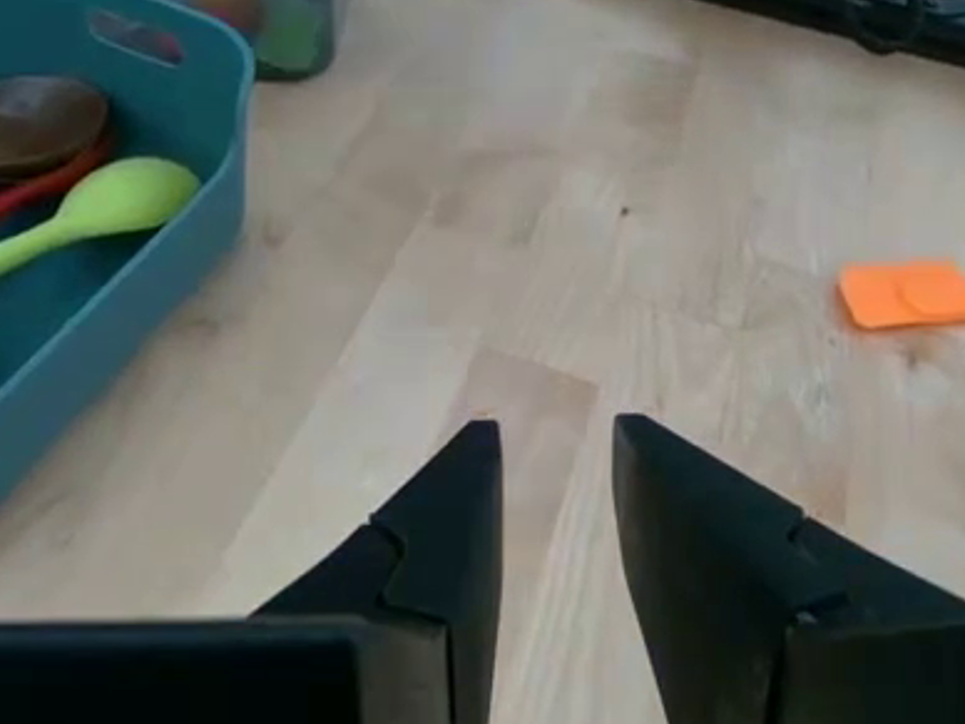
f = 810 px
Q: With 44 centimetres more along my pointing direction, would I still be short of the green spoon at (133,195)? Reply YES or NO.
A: NO
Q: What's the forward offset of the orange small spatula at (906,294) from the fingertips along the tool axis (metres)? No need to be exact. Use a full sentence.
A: Along the gripper's pointing direction, the orange small spatula at (906,294) lies ahead of the fingertips by 0.22 metres.
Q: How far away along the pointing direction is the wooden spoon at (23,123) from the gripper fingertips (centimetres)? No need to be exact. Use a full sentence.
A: The axial distance from the jaws to the wooden spoon at (23,123) is 22 centimetres.
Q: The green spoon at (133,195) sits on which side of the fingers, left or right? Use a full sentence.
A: To center on the green spoon at (133,195), the arm must translate left.
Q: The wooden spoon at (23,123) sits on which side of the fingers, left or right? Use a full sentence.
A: With respect to the fingers, the wooden spoon at (23,123) is located on the left.
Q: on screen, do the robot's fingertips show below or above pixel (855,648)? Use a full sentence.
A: In the camera image, the robot's fingertips are above pixel (855,648).
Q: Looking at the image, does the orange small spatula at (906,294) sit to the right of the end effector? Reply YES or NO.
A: YES
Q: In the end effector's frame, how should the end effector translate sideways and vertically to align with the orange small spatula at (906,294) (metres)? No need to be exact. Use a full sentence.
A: The alignment correction needed for the orange small spatula at (906,294) in gripper coordinates is 0.17 metres to the right and 0.05 metres down.
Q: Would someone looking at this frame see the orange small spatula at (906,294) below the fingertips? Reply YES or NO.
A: NO.
